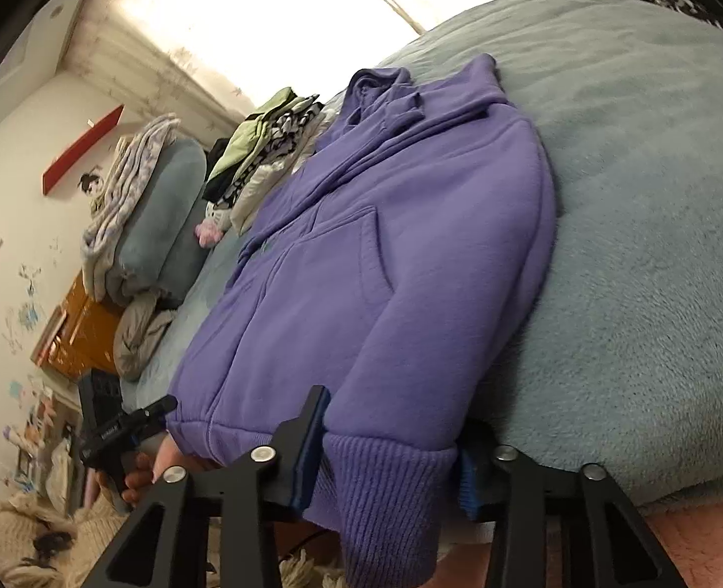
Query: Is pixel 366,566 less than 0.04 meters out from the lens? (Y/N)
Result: N
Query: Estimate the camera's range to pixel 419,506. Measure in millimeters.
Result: 75 millimeters.
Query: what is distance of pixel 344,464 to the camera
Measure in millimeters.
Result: Depth: 80 millimeters.
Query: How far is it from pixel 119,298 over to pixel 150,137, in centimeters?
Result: About 82.6 centimeters, straight-line.
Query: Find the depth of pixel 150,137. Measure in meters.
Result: About 1.133 meters.
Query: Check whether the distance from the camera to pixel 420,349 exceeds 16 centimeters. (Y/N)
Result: N
